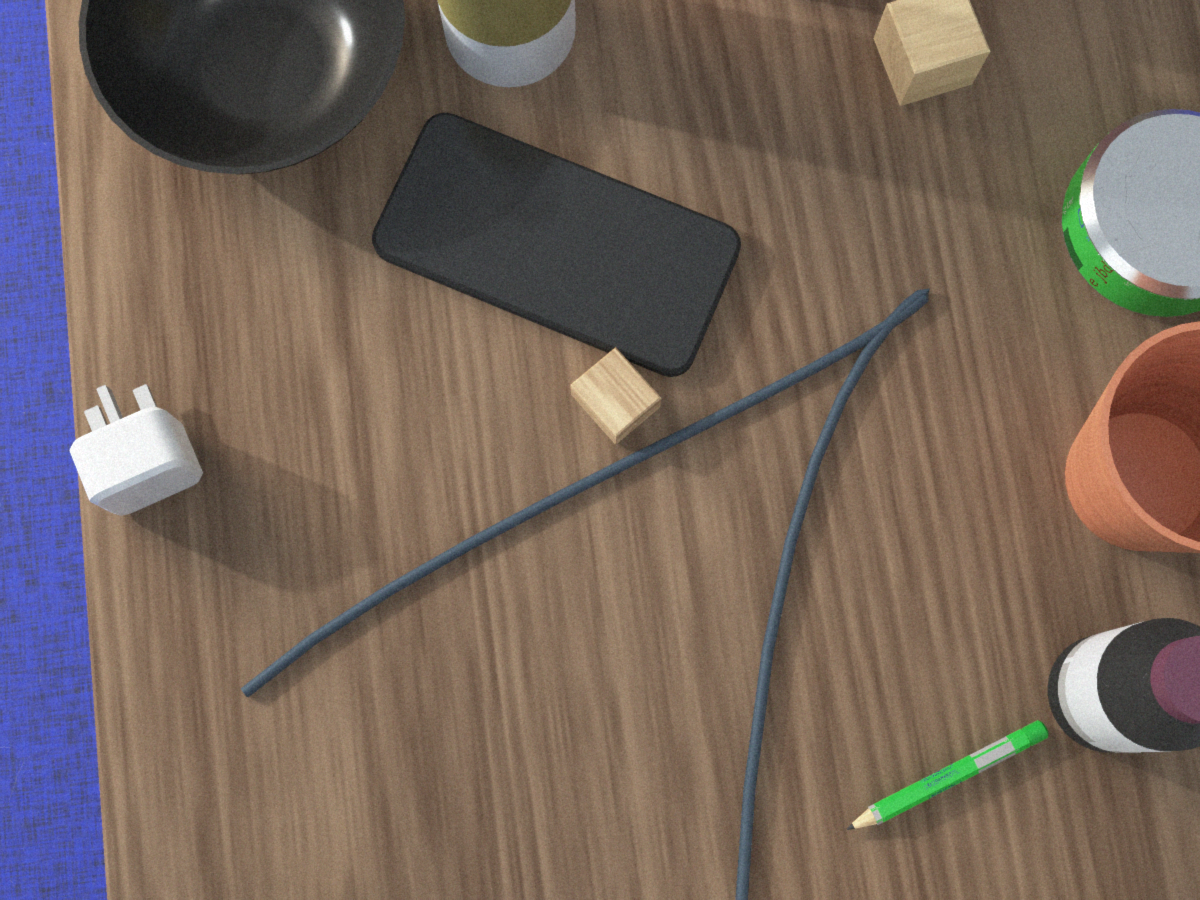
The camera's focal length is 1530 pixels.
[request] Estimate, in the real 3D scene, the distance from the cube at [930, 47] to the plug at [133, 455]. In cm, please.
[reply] roughly 37.6 cm
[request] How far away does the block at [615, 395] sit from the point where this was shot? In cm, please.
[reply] Estimated at 64.3 cm.
